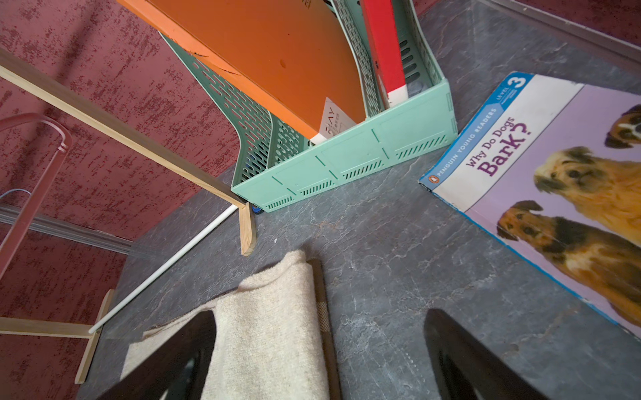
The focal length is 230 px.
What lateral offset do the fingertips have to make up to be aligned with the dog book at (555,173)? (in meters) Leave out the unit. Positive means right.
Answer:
+0.214
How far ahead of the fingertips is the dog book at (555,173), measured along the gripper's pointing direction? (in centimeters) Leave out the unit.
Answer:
12.9
